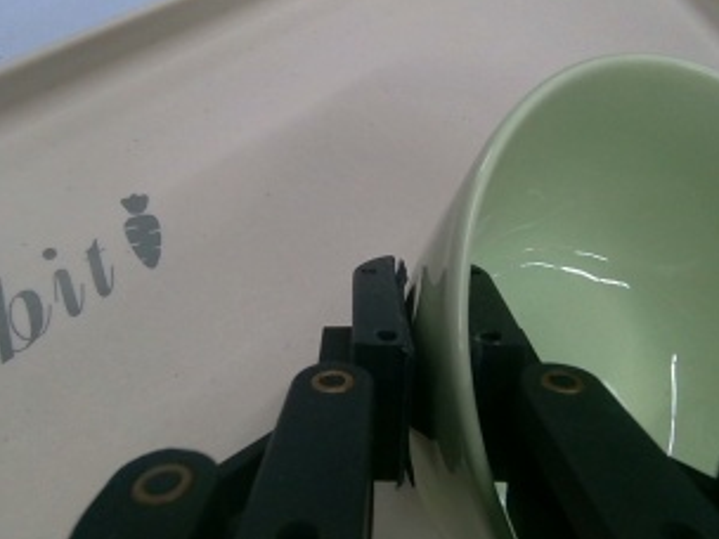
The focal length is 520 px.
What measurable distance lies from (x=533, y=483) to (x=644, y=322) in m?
0.096

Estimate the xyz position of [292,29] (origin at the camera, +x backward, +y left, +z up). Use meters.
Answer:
(-0.163, 0.021, 0.076)

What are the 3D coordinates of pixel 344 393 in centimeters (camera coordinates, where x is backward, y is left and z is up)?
(-6.8, 0.2, -1.6)

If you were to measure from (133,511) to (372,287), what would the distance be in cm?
5.1

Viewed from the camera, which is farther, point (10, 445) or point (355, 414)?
point (10, 445)

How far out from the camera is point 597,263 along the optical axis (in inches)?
5.58

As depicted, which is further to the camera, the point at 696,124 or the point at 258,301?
the point at 258,301

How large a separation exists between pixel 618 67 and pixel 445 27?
0.111 metres

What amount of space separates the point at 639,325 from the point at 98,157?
0.153 m

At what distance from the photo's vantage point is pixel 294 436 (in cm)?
6.1

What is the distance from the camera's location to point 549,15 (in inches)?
7.92

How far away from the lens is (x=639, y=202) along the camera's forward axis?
0.121 m

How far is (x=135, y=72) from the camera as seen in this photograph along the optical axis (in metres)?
0.142

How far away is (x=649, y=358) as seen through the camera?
143mm

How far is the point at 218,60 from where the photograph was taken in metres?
0.151

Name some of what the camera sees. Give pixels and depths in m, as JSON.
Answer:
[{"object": "bowl", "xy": [679, 261], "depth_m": 0.130}, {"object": "tray", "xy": [157, 140], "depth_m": 0.138}]

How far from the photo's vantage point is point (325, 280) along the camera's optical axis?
0.139 meters
